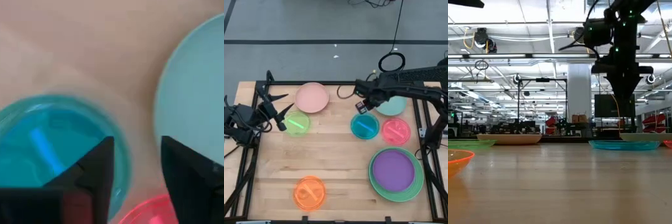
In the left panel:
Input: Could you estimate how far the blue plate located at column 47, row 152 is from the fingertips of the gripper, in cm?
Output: About 13.9 cm
